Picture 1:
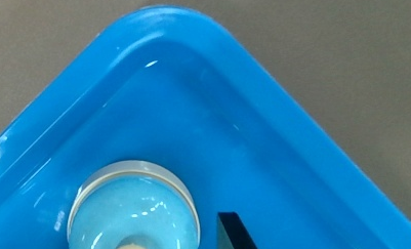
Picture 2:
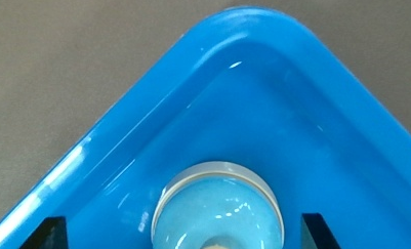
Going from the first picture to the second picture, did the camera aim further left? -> yes
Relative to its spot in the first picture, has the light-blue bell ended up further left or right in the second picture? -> right
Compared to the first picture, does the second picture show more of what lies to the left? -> yes
